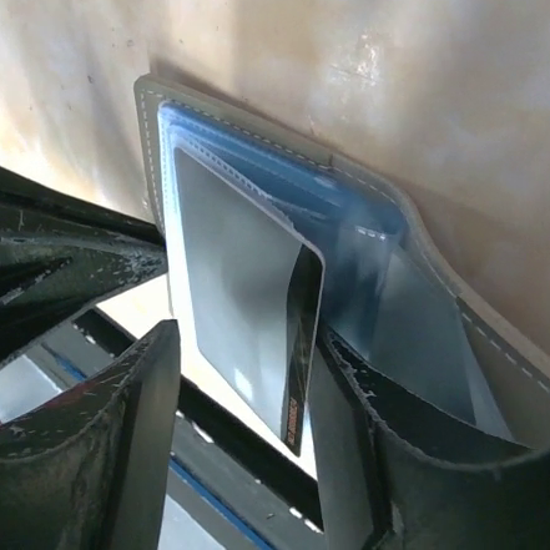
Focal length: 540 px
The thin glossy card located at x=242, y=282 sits 0.5 inches from the gripper's fingertips.
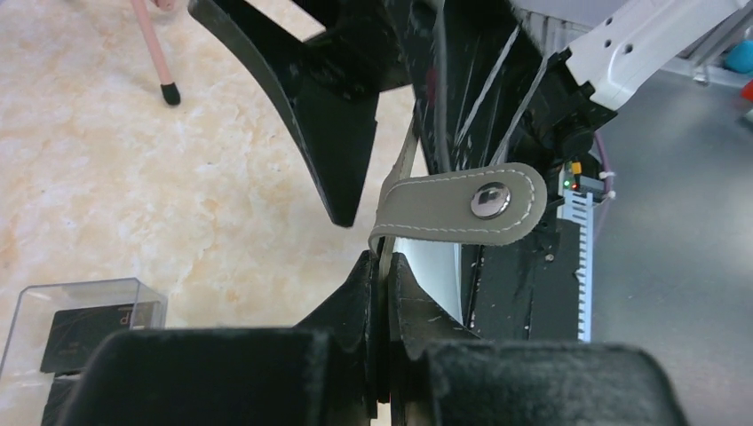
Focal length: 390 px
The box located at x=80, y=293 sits 14.7 inches from the gripper's fingertips.
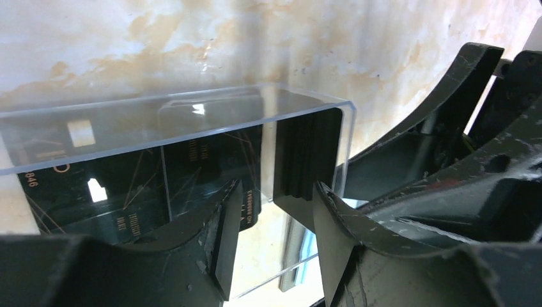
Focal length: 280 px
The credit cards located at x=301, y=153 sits 1.4 inches from the gripper's fingertips.
